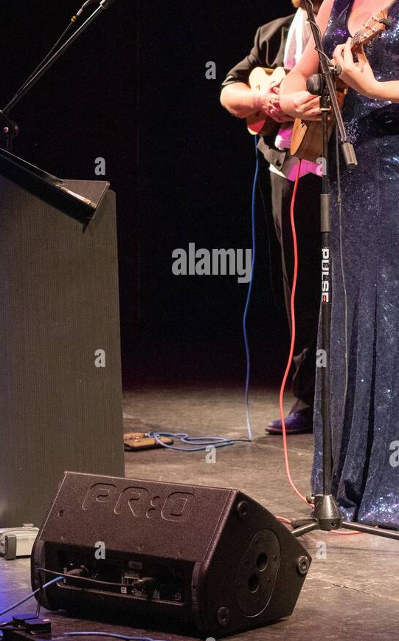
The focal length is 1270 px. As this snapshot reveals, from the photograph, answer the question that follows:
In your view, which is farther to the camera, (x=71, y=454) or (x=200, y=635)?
(x=71, y=454)

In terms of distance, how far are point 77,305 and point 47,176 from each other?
1.35ft

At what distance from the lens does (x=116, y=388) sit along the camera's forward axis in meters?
3.92

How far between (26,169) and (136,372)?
3789 mm

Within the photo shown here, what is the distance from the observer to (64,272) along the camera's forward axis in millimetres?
3822

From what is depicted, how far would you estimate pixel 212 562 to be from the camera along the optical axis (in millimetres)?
2770

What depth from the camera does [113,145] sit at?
8.60 meters

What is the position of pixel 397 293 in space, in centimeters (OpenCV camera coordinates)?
(61, -8, 391)

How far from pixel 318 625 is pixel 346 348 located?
4.09ft

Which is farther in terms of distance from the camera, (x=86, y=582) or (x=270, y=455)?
(x=270, y=455)

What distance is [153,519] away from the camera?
2918 millimetres

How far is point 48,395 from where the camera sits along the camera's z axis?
3.78 metres

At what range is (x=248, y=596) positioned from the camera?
2.91 metres

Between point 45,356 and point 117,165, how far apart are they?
499 centimetres

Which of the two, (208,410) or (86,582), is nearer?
(86,582)

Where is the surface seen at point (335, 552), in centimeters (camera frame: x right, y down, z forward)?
(39, 66, 363)

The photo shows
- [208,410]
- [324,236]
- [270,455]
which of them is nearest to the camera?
[324,236]

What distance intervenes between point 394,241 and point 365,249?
0.33ft

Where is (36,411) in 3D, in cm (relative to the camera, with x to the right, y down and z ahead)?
(-48, 27, 375)

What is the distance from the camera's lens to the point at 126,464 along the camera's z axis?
4.79 metres

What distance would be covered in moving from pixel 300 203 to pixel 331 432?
167 cm

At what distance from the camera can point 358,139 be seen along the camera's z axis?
3.95m

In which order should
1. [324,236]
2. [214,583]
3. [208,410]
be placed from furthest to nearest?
[208,410]
[324,236]
[214,583]
